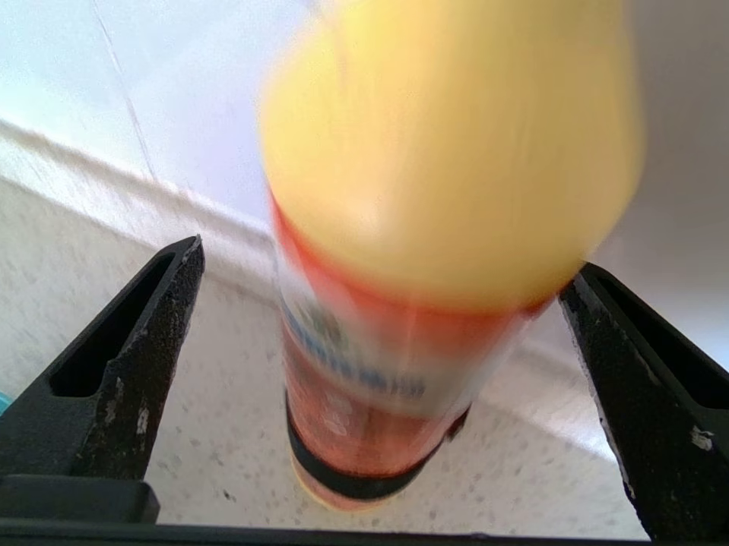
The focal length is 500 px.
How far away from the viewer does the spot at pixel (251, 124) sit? about 8.1 inches
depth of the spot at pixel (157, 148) about 9.6 inches
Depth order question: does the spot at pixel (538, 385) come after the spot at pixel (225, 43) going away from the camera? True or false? true
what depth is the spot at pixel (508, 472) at about 9.8 inches
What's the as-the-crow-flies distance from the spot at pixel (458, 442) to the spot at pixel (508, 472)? about 1.1 inches
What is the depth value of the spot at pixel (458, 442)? about 10.0 inches
